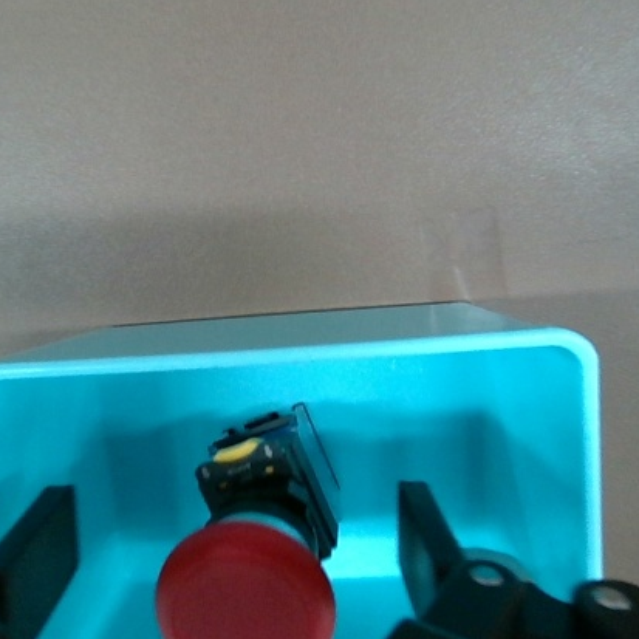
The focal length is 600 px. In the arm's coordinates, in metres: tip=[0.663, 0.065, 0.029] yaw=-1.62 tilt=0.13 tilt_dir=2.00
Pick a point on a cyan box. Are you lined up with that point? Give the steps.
Cyan box: pixel (551, 364)
Where the gripper would land: (239, 502)
Gap right in the picture: about 0.076 m
Gap up in the picture: about 0.044 m
Picture right, in the arm's axes = (cos(yaw), sin(yaw)) = (cos(-1.62), sin(-1.62)) = (-0.049, -0.999)
Picture up, in the arm's axes = (-sin(yaw), cos(yaw)) = (0.999, -0.049)
Move = gap right * picture right + gap up * picture up = 0.076 * (-0.049, -0.999) + 0.044 * (0.999, -0.049) = (0.040, -0.078) m
Goal = tip + move = (0.663, 0.065) + (0.040, -0.078) = (0.703, -0.013) m
Distance to move = sqrt(0.040^2 + (-0.078)^2) = 0.088 m
Lined up (within 0.02 m)? 0.088 >= 0.02, so no
